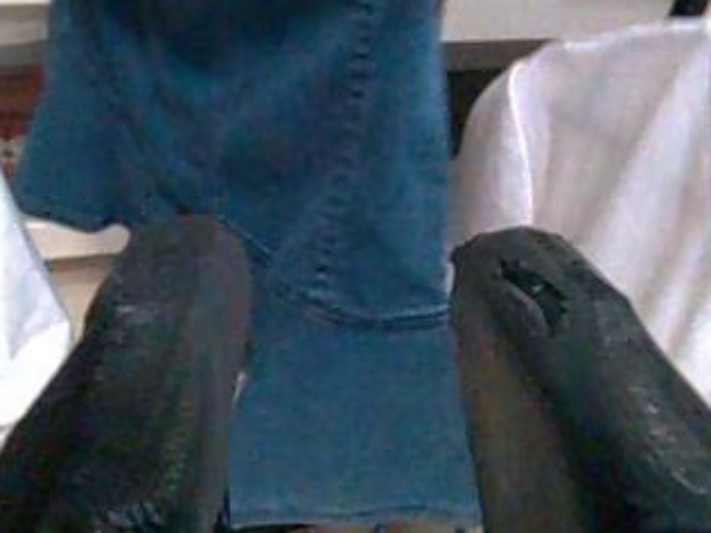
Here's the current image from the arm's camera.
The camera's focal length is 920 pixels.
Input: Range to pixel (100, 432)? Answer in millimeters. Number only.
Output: 64
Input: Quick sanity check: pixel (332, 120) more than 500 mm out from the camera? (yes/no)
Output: no
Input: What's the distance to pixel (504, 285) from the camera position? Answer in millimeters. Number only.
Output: 86
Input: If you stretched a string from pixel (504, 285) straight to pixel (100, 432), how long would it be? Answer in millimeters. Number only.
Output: 40
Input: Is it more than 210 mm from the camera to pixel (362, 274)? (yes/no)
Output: yes
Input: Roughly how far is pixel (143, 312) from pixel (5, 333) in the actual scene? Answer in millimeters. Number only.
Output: 382
